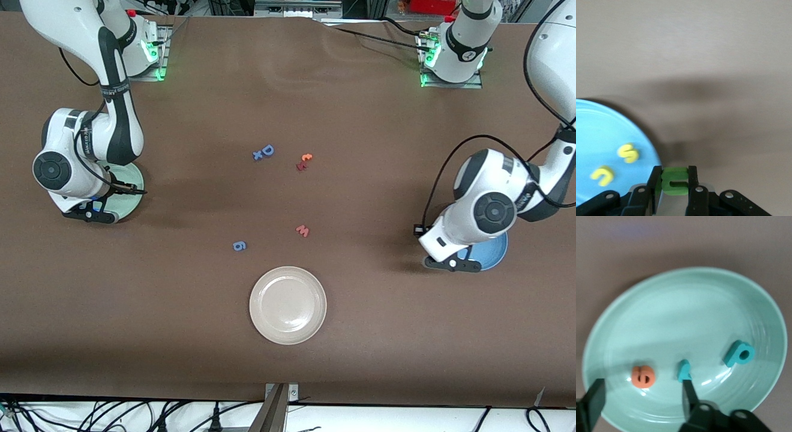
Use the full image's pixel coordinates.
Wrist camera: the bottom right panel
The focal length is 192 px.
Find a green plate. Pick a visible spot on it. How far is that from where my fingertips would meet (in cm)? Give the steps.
Where the fingertips would meet: at (644, 388), depth ≈ 16.4 cm
Green plate: at (686, 313), depth ≈ 18.5 cm
Forward = object depth − fingertip depth = 18.5 − 16.4 = 2.1 cm
Right of the fingertips ≈ 3.9 cm
Down from the fingertips ≈ -6.5 cm
Straight-line distance = √(forward² + right² + down²) = √(2.1² + 3.9² + (-6.5)²) = 7.9 cm
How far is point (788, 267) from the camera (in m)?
0.18
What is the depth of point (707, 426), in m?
0.09
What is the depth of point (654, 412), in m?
0.22
